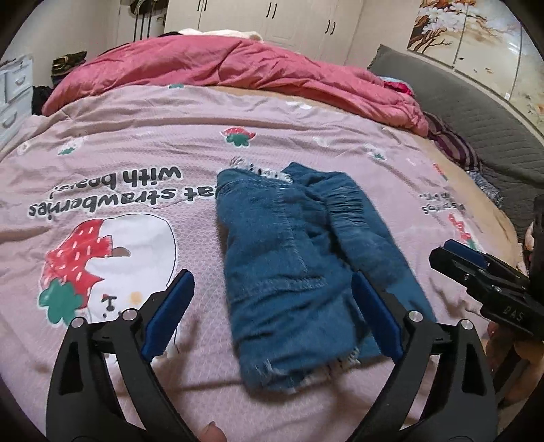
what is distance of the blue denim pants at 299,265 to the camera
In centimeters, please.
12.7 centimeters.
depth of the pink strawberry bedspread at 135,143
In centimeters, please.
24.4 centimeters.
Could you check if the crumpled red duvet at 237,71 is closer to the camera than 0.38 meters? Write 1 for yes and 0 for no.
0
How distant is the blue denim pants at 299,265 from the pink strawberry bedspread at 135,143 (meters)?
0.279 meters.
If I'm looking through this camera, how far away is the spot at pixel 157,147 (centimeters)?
24.6 centimeters.
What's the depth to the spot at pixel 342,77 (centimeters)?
76.7 centimeters.
